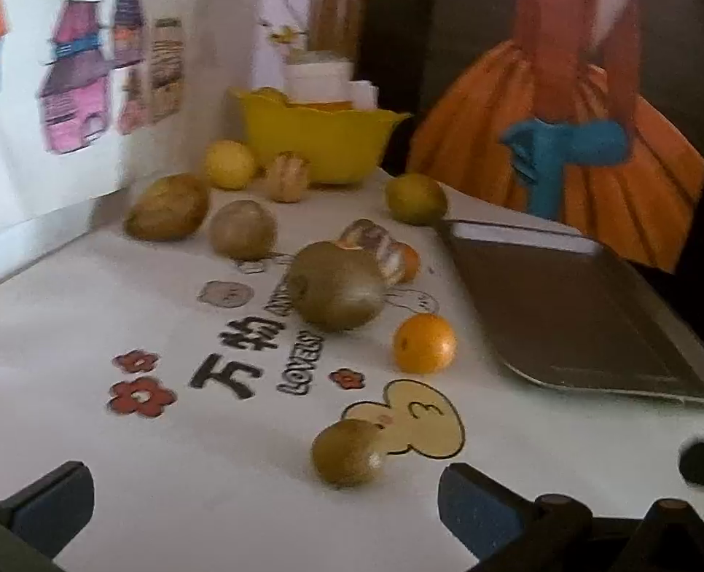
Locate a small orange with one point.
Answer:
(422, 345)

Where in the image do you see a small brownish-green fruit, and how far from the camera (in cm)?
(347, 453), 19.9 cm

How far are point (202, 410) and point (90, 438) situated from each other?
0.053 m

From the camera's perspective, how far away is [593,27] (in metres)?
0.849

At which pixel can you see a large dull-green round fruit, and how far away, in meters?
(337,286), 0.303 meters

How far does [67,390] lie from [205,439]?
0.234ft

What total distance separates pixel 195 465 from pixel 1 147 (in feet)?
0.737

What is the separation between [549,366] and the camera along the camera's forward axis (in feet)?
1.111

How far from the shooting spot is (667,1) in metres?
0.799

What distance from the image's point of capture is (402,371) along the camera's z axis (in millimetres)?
299

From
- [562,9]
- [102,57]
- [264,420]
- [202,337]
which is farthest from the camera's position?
[562,9]

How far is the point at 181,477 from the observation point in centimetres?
19.2

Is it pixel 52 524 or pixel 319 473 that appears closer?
pixel 52 524

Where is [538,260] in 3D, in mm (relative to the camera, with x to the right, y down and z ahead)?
(190, -28, 525)

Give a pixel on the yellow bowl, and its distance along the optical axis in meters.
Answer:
(320, 141), 0.599 meters

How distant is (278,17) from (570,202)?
2.065 ft

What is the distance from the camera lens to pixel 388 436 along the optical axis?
243 mm

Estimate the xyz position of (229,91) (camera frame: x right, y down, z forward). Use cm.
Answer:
(-14.9, -25.3, 65.2)

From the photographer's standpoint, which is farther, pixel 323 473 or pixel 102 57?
pixel 102 57

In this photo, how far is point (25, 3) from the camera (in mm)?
251

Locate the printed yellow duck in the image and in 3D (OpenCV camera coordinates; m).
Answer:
(415, 420), at (0.032, 0.065, 0.259)

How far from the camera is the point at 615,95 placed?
35.05 inches

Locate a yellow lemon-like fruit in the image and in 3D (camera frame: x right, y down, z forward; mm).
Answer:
(231, 165), at (-127, -131, 564)
